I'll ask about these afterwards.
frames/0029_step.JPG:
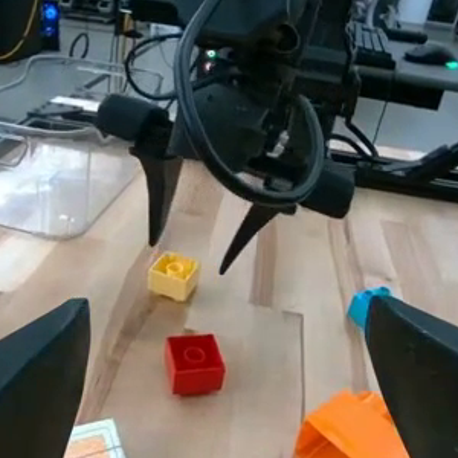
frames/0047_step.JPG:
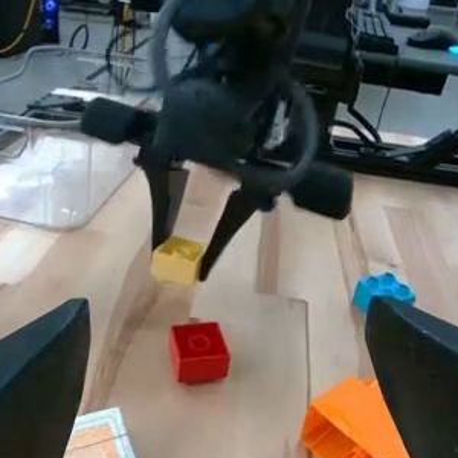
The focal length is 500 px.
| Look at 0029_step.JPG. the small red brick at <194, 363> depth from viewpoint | 304 millimetres |
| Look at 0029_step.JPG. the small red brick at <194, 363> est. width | 35 millimetres |
